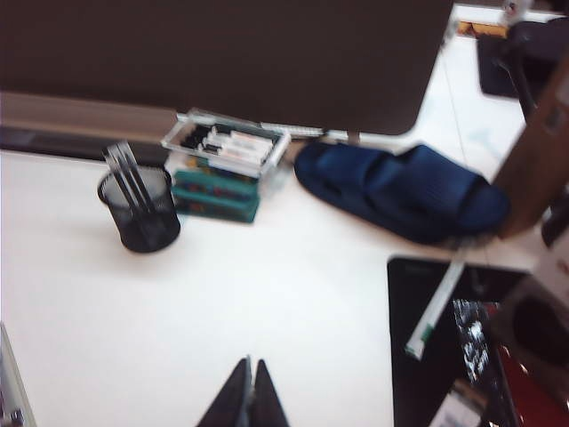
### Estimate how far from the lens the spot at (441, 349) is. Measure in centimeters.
47.8 cm

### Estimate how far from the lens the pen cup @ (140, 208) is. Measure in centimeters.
50.6 cm

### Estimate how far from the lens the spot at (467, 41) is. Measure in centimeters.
102.7 cm

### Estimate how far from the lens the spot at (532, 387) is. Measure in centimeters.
44.5 cm

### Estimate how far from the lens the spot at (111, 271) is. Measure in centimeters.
54.4 cm

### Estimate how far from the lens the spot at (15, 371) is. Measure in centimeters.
45.1 cm

